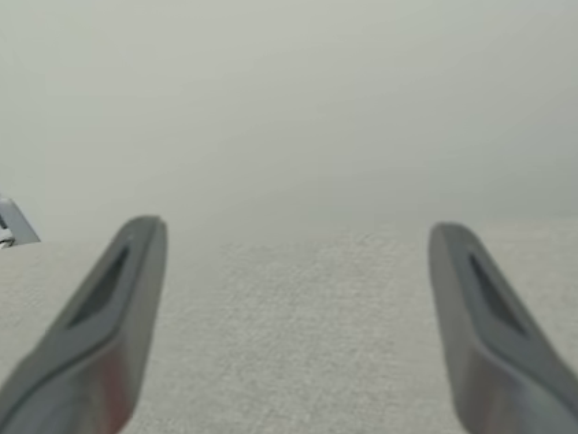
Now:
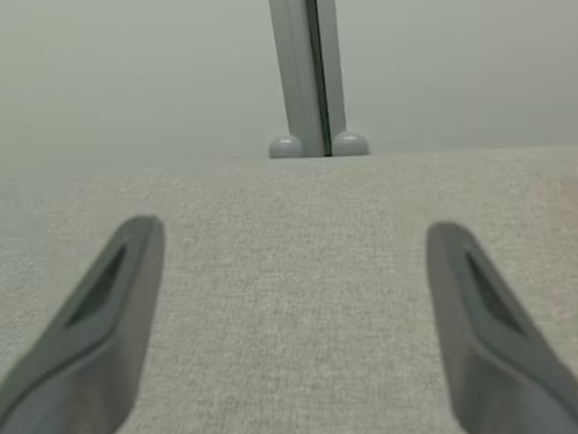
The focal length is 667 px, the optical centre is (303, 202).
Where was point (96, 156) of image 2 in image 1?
[422, 174]
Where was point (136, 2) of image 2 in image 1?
out of view
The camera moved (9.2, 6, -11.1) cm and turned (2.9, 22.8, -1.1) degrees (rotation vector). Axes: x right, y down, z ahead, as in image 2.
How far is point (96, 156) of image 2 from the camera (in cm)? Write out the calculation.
In image 1: (422, 174)
Lens distortion: small
Corrected for the turn = (422, 174) rotated by (-2.9, -22.8, 1.1) degrees = (153, 208)
Shift in x = 153 - 96 = 57 px
Pixels from centre = 153 - 303 = -150 px
Depth = (focal length × move right - pixels from centre × move ahead) / shift = (667 × 9.2 - (-150) × (-11.1)) / 57 = (6136.4 - 1665) / 57 = 4471.4 / 57 = 78.4 cm
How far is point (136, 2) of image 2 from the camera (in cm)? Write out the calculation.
In image 1: out of view, so can't triangulate
Depth by eye ≈ 68.2 cm
